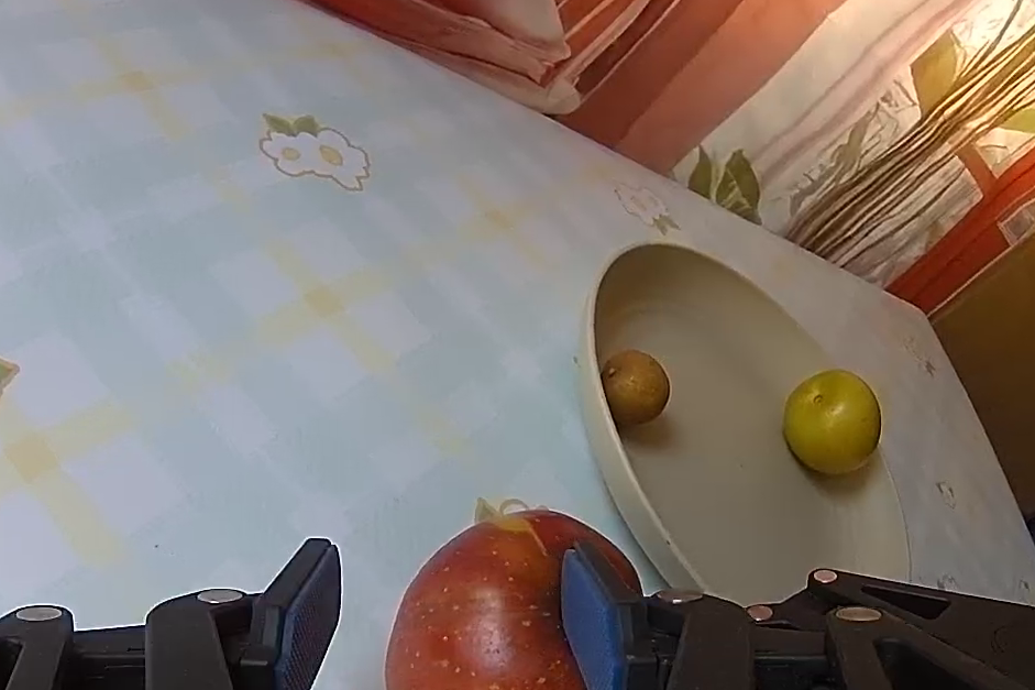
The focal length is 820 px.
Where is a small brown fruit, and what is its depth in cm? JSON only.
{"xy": [637, 386], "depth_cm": 27.9}
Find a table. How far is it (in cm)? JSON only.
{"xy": [26, 238], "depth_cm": 20.5}
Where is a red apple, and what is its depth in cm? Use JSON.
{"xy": [505, 656], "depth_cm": 13.9}
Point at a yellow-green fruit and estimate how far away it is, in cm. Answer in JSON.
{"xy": [832, 422], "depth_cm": 33.2}
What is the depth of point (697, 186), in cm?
64.3
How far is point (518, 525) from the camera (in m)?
0.161
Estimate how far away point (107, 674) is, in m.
0.086
